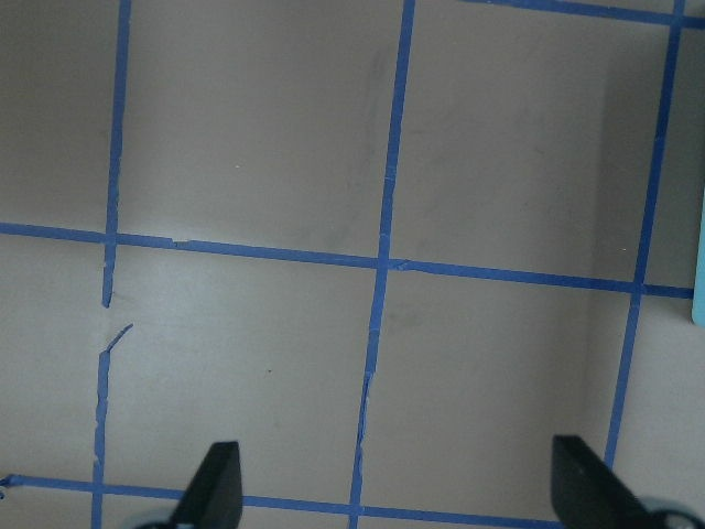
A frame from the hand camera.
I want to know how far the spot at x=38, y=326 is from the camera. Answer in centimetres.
~46.6cm
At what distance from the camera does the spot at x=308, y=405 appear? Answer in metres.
~0.480m
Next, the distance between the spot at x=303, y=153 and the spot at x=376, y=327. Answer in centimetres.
~17.2cm
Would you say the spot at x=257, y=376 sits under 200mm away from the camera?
nope
